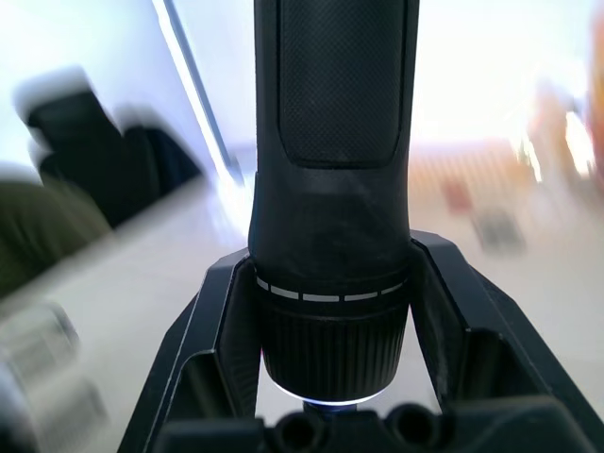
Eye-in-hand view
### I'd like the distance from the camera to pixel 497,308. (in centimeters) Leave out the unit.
6.4

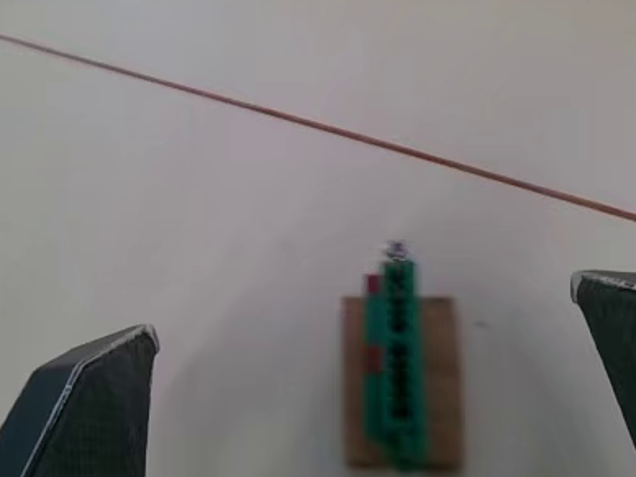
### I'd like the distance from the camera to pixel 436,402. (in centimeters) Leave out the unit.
11.8

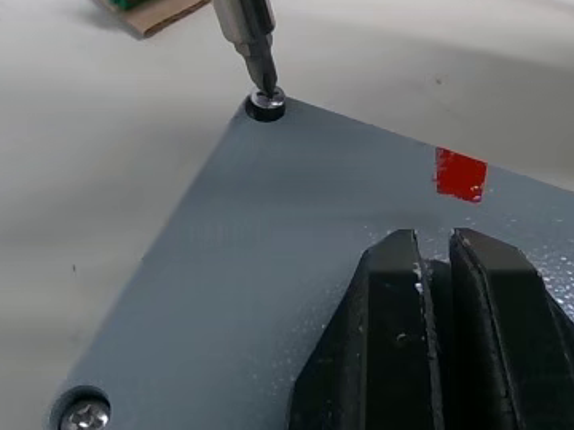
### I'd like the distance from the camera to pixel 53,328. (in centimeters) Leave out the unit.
14.7

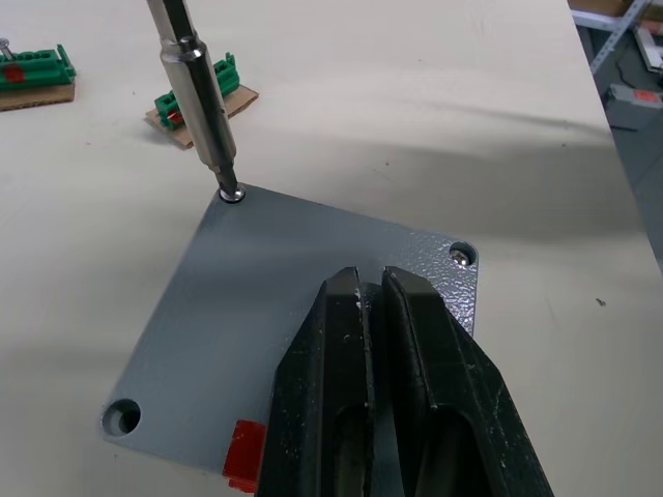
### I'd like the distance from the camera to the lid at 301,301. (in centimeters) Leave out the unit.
10.1

